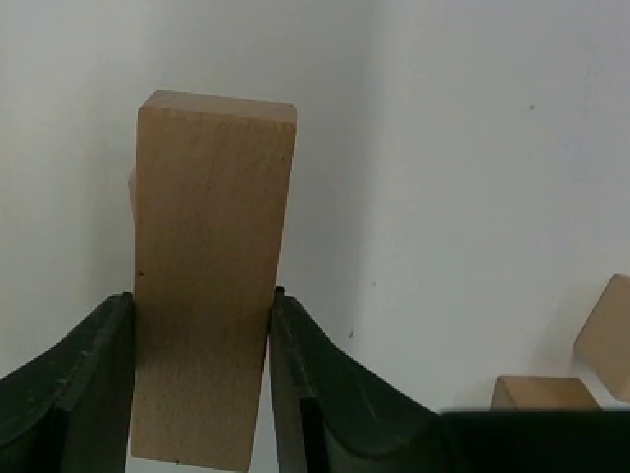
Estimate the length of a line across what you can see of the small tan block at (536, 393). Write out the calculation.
Real span ≈ 3.1 cm
Edge pixels: (494, 393), (589, 393)
Span in pixels = 589 − 494 = 95 px
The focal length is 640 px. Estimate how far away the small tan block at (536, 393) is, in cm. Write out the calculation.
Distance from the camera = focal length × real span / span in pixels = 640 × 3.1 / 95 = 20.9 cm
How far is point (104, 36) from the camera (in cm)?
18.1
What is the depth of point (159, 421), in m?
0.149
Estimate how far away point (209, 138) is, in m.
0.119
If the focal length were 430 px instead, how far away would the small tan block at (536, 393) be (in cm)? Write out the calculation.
Distance from the camera = focal length × real span / span in pixels = 430 × 3.1 / 95 = 14.0 cm
